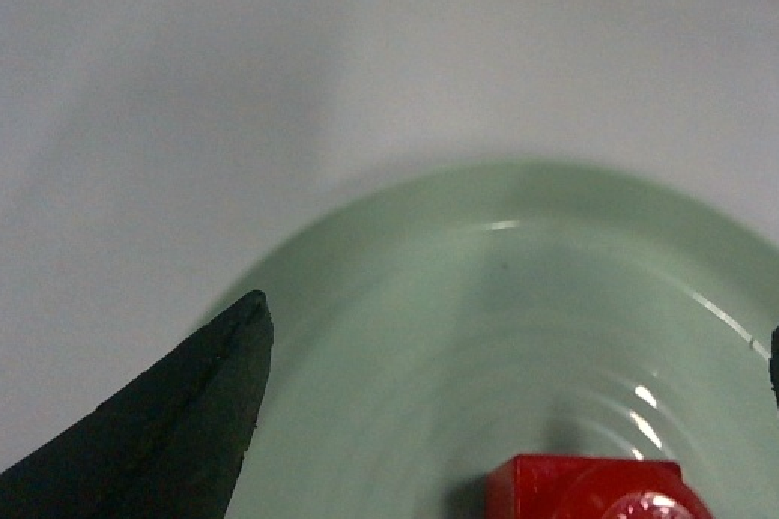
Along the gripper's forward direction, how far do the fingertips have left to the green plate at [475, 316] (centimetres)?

3.8 centimetres

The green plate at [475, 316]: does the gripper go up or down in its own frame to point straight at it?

down

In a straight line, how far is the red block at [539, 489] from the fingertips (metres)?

0.041 metres

